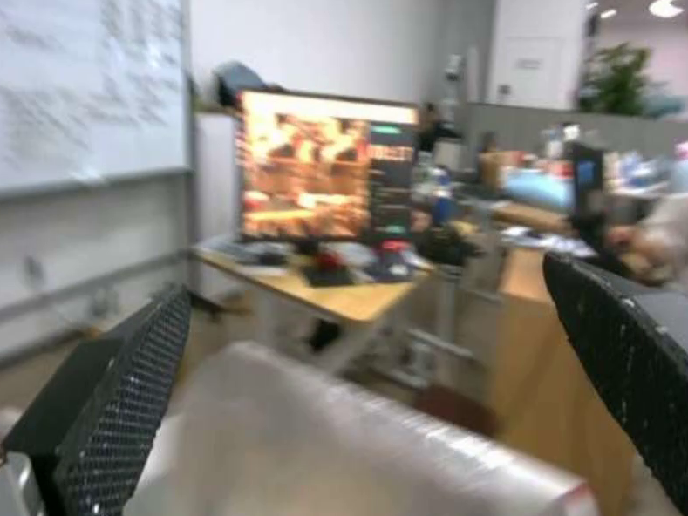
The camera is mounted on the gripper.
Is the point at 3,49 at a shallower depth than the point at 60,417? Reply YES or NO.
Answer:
NO
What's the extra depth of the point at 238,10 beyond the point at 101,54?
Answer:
0.62 m
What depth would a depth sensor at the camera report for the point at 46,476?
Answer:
0.07 m
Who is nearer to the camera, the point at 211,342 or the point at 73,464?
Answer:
The point at 73,464
